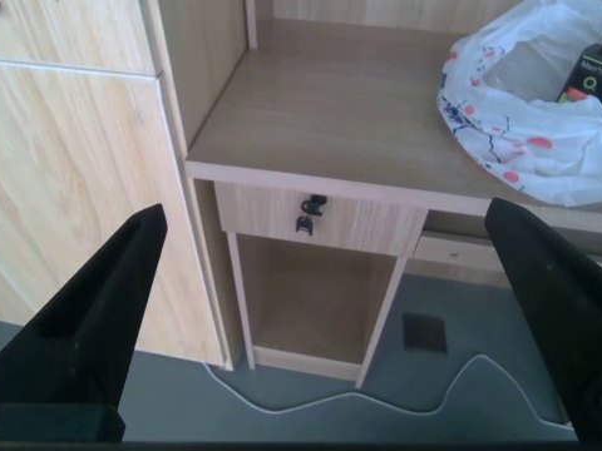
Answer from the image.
how far away is the surface at [236, 298] from the surface at [33, 82]
Roughly is fine. Close to 56 cm.
Which one is more in the foreground, the surface at [418, 302] or the surface at [384, 419]? Pretty sure it's the surface at [384, 419].
Which is closer to where the photo was taken from, the surface at [33, 82] or the surface at [75, 199]? The surface at [33, 82] is closest.
